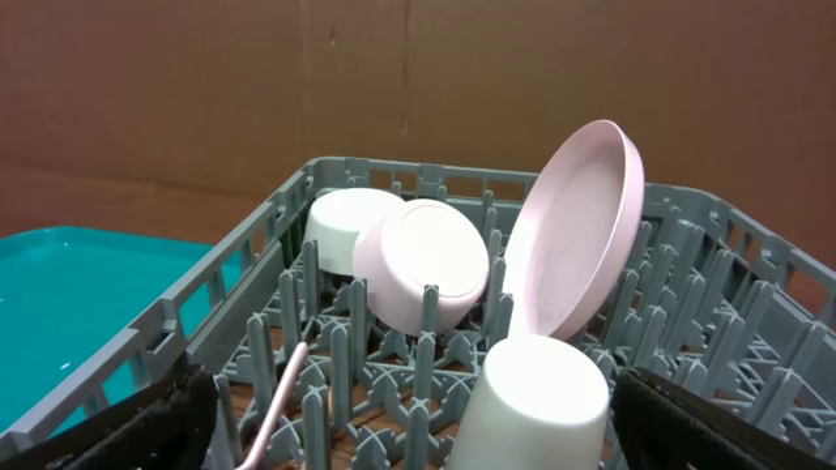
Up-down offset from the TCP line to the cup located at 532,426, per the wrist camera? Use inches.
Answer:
Down 2.9 in
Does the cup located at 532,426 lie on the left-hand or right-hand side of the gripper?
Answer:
Right
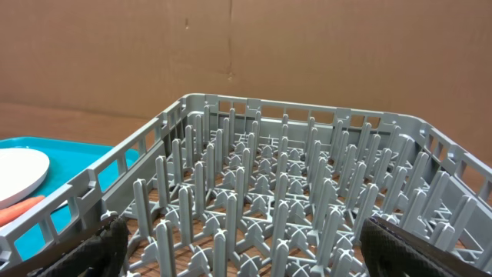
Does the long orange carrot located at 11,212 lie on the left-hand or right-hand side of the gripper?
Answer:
Left
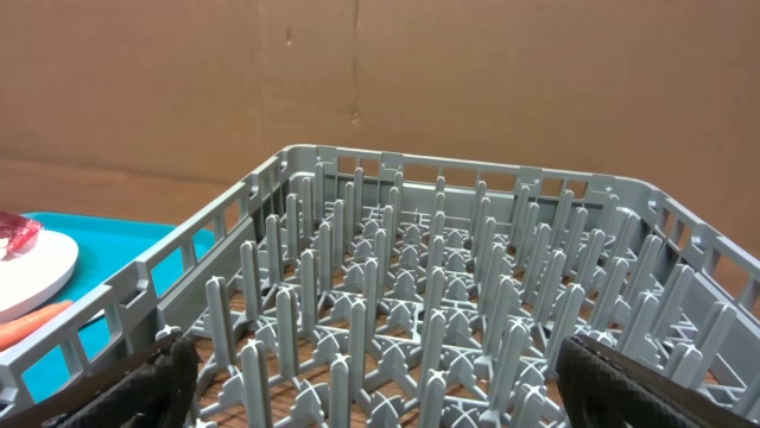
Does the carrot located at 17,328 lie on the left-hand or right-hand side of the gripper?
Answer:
Left
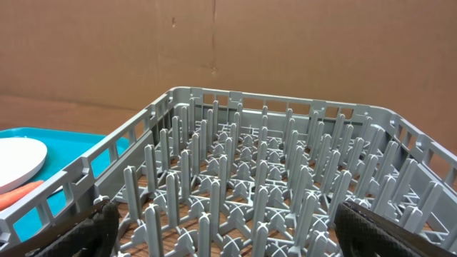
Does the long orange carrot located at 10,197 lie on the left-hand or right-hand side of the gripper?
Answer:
Left
